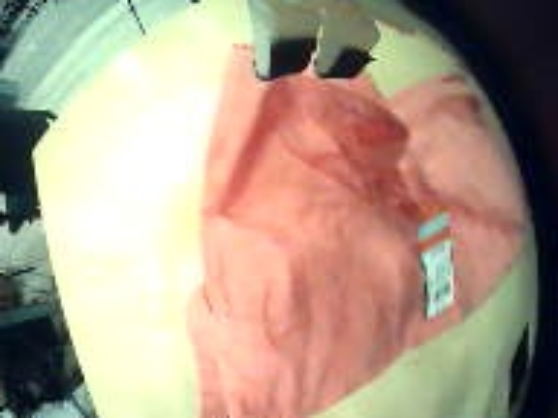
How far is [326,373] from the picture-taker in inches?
5.69

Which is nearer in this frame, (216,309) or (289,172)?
(216,309)

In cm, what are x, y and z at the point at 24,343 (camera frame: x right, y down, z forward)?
(-192.3, 98.2, 64.2)

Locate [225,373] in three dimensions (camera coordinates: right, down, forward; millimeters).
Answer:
(-22, 94, 105)

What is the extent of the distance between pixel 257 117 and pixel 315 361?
15.7 centimetres

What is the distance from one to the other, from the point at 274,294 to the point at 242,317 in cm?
2.3

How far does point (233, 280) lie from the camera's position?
0.127 meters

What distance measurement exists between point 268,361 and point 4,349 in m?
2.159

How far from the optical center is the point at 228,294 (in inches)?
4.80

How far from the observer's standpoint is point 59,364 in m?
0.816

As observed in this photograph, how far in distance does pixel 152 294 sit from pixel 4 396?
0.959m

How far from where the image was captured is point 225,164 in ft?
0.479

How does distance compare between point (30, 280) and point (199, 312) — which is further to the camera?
point (30, 280)

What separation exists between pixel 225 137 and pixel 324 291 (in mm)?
118

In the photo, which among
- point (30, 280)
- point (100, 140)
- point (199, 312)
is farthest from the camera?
point (30, 280)

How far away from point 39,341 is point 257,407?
218.4cm

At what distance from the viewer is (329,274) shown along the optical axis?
0.153m

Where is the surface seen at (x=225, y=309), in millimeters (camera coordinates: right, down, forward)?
(-27, 57, 118)

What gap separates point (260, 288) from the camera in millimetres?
127

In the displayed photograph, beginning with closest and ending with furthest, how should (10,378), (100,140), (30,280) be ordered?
(100,140) → (10,378) → (30,280)

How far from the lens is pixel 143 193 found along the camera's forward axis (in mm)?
241

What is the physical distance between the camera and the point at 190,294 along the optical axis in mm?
215
